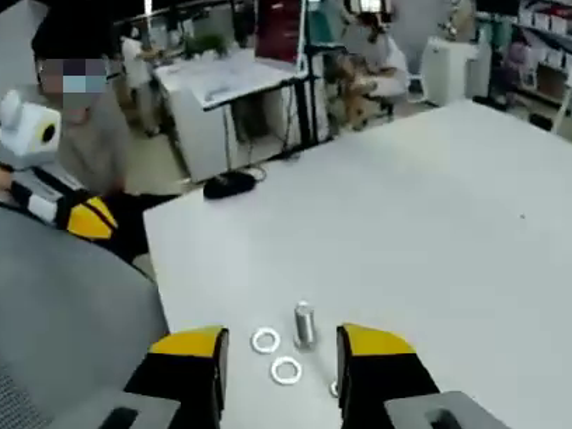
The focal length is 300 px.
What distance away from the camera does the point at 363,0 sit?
3.29m

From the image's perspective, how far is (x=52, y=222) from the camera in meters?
0.24

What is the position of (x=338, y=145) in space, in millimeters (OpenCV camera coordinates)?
(135, -175, 734)

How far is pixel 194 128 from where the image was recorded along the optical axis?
1.98m

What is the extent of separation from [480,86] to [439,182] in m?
3.23

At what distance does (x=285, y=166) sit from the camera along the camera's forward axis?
0.68 meters

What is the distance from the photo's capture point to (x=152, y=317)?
1.237 ft

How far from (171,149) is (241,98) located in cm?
242.2

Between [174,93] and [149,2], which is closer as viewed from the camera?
[174,93]

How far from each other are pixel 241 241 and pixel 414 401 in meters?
0.44

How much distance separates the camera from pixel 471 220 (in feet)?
1.46

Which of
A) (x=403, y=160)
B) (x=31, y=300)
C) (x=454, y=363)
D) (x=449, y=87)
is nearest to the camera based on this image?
(x=31, y=300)

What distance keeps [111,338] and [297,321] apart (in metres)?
0.21

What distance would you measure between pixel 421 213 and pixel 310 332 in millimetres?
304

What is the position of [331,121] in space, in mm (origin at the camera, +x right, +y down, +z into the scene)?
(410, -817, 2516)

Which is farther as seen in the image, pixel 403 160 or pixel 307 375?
pixel 403 160

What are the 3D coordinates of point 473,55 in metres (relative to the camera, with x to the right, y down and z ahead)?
(2.156, -1.738, 2.511)

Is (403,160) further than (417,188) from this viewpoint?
Yes

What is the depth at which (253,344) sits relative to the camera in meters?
0.33

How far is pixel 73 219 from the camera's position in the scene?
252 mm

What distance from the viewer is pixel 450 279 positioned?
1.188 feet

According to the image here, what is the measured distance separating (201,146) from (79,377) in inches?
79.32

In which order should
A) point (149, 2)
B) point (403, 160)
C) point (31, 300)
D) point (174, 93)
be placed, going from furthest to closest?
point (149, 2) → point (174, 93) → point (403, 160) → point (31, 300)
